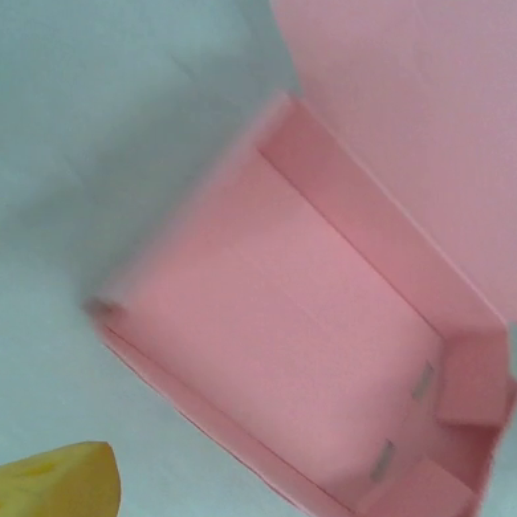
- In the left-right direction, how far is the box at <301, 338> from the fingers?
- 0.009 m left.
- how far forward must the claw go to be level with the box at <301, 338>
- 0.128 m.
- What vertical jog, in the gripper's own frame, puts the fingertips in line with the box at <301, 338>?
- 0.056 m down.
